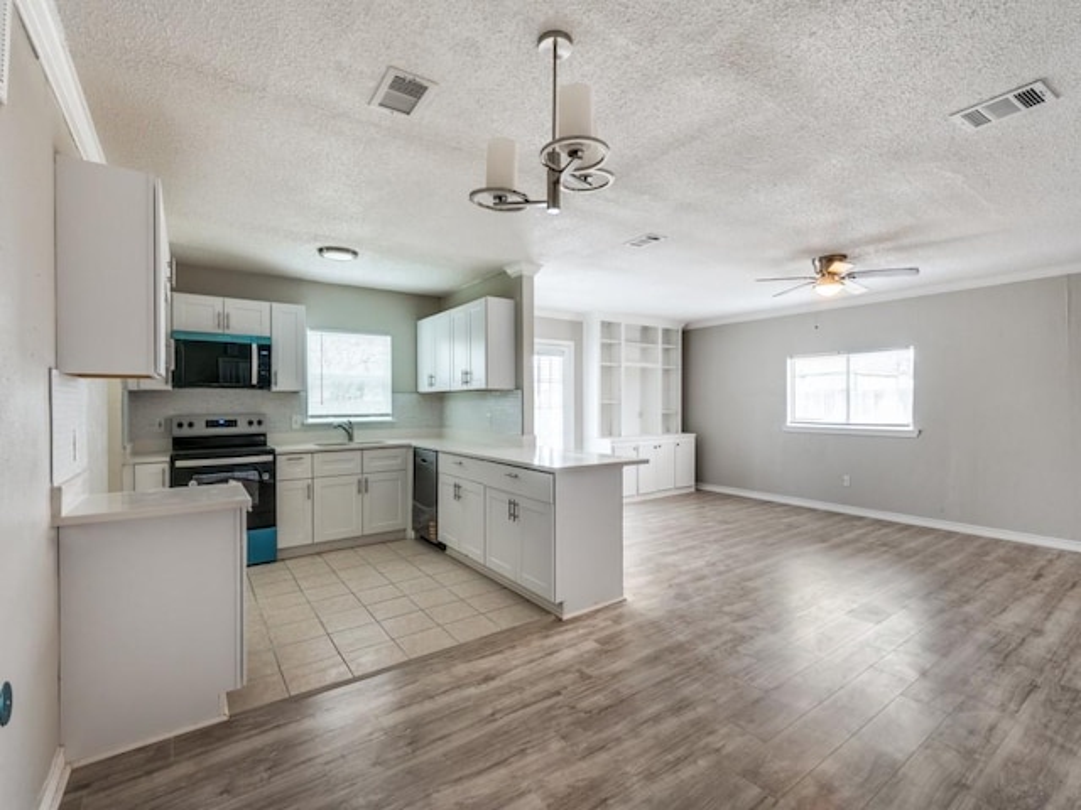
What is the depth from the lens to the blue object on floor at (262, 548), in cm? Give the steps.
Edges: (261, 528), (261, 564)
Actual size parallel to the image plane ~ 29.6 cm
Size in pixels = 564 - 528 = 36 px
Focal length ~ 530 px
Depth = focal length * actual size / size in pixels = 530 * 29.6 / 36 = 435.8 cm
